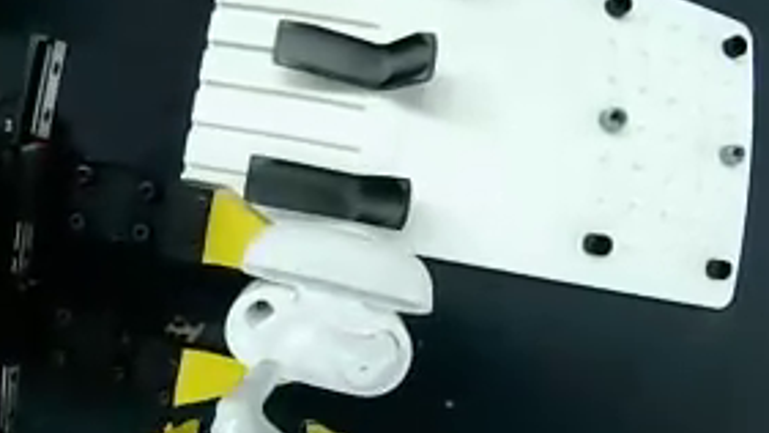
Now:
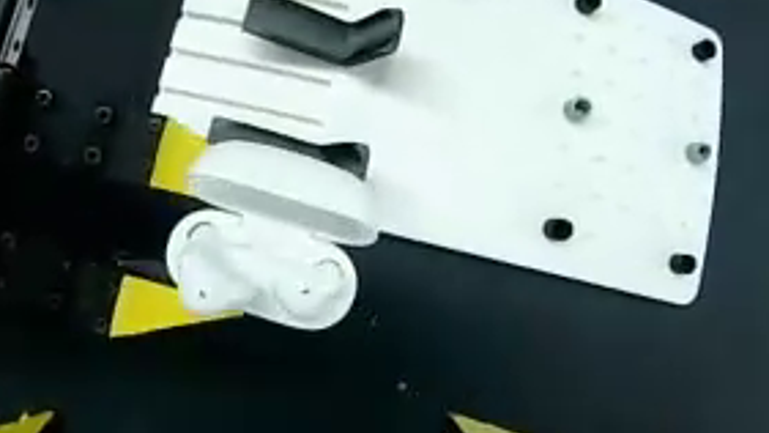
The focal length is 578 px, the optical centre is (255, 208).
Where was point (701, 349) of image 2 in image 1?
[738, 354]
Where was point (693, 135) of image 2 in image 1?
[727, 136]
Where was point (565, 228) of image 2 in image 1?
[604, 243]
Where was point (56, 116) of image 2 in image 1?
[97, 188]
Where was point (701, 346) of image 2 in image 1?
[738, 351]
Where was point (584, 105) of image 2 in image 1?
[619, 115]
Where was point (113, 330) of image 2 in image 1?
[176, 400]
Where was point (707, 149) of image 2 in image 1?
[741, 150]
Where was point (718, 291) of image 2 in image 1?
[753, 294]
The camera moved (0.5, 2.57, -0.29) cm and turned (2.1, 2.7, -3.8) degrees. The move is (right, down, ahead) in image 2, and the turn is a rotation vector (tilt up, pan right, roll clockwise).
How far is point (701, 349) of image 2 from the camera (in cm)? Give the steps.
Match in image 1: (738, 354)
Lens distortion: too large to triangulate
Estimated depth ≈ 24.5 cm
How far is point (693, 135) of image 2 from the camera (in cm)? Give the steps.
Match in image 1: (727, 136)
Lens distortion: too large to triangulate
Estimated depth ≈ 24.4 cm
